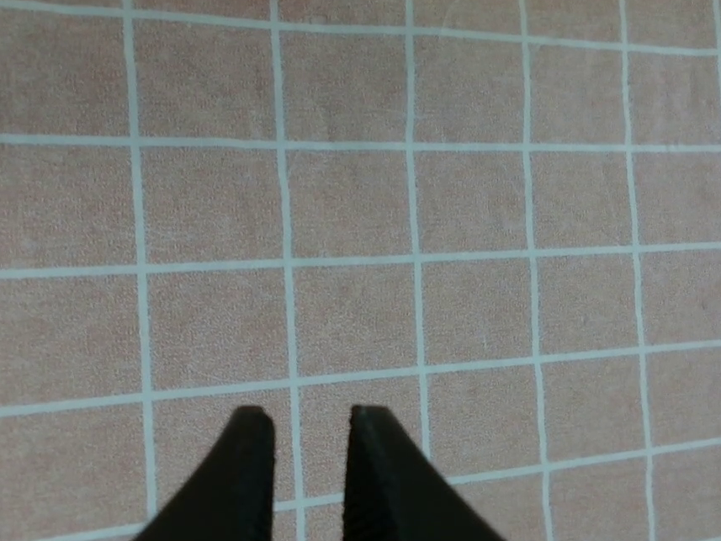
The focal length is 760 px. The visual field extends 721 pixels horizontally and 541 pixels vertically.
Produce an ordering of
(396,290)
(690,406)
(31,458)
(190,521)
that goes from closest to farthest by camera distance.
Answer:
(190,521) → (31,458) → (396,290) → (690,406)

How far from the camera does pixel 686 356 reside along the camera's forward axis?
0.325m

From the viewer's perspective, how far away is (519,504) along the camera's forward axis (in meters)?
0.287

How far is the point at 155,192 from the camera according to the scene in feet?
0.777

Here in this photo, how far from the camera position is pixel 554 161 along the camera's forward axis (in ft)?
0.991

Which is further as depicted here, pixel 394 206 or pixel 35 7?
pixel 394 206

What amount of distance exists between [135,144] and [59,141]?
2.3cm

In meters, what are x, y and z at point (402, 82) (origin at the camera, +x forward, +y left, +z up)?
(0.276, -0.015, 0.068)

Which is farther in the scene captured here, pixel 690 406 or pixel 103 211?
pixel 690 406

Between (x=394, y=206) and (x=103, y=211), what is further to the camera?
(x=394, y=206)

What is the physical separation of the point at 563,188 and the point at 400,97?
0.077m

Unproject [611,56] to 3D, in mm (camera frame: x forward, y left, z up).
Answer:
(317, -100, 86)

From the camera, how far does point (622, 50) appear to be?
31.9cm

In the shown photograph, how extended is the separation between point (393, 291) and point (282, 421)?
0.060 metres

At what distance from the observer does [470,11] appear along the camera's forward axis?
28.9cm

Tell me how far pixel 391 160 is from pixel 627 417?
0.140m

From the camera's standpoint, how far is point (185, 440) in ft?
0.776

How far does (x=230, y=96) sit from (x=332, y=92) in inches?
1.45

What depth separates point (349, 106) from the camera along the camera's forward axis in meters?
0.267

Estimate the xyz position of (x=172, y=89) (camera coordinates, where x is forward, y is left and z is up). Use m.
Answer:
(0.241, 0.060, 0.058)

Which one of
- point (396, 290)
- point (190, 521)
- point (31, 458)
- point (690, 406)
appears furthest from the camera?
point (690, 406)

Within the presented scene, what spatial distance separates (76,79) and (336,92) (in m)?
0.087

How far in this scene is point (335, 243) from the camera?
262 millimetres
